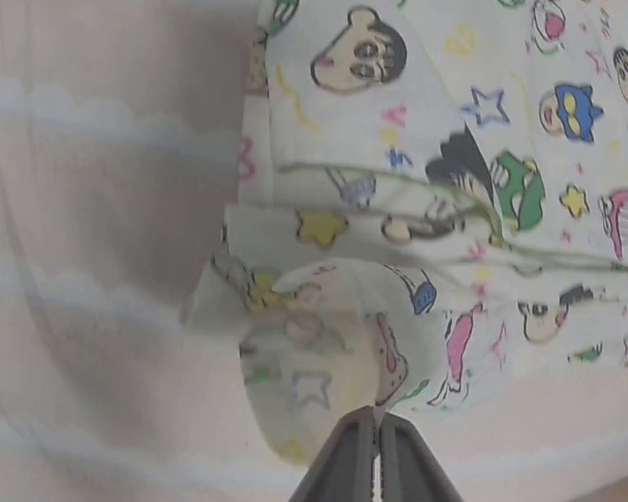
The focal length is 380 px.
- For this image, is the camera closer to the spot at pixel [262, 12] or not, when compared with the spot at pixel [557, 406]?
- yes
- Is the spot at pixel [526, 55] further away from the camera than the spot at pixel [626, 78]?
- no
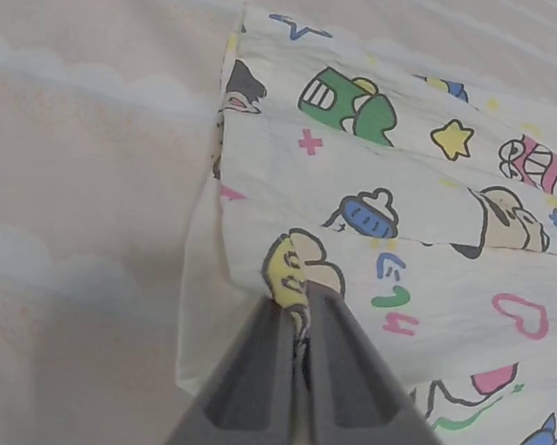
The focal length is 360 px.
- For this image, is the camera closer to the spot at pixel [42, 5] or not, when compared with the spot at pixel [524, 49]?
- yes
